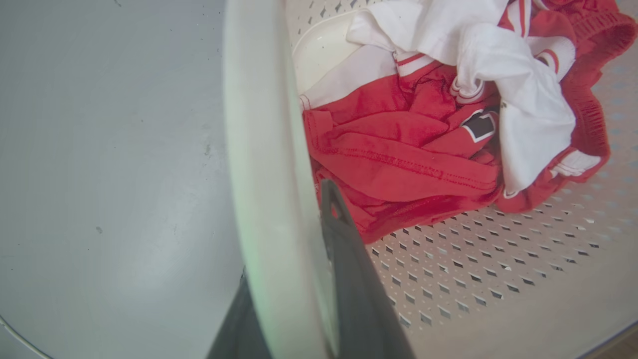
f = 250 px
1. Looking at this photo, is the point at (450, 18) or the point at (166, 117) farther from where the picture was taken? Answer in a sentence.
The point at (166, 117) sits farther back.
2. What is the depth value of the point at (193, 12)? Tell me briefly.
Looks like 41.8 cm.
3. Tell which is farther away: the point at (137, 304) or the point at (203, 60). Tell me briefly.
Farther: the point at (203, 60)
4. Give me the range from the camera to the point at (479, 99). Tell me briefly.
Roughly 20.5 cm.
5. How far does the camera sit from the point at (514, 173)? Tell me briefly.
19.1 cm from the camera.
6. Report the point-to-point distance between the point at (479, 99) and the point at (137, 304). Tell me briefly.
Straight line: 45.0 cm.
